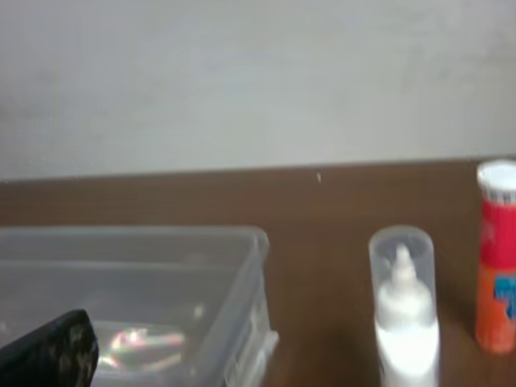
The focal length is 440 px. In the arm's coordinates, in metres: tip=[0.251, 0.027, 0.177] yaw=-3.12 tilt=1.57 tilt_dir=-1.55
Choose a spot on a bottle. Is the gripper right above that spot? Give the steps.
Bottle: at (400, 243)
Spot straight below the gripper: below the image
Error right in the image ≈ 0.038 m
Error up in the image ≈ 0.106 m
Image right, in the arm's axes = (cos(yaw), sin(yaw)) = (cos(-3.12), sin(-3.12)) = (-1.000, -0.022)
Image up, in the arm's axes = (-sin(yaw), cos(yaw)) = (0.022, -1.000)
Move = error right * image right + error up * image up = 0.038 * (-1.000, -0.022) + 0.106 * (0.022, -1.000) = (-0.036, -0.107) m
Goal = tip + move = (0.251, 0.027) + (-0.036, -0.107) = (0.215, -0.080) m
Distance to move = sqrt((-0.036)^2 + (-0.107)^2) = 0.113 m
Lined up (within 0.02 m)? 0.113 >= 0.02, so no
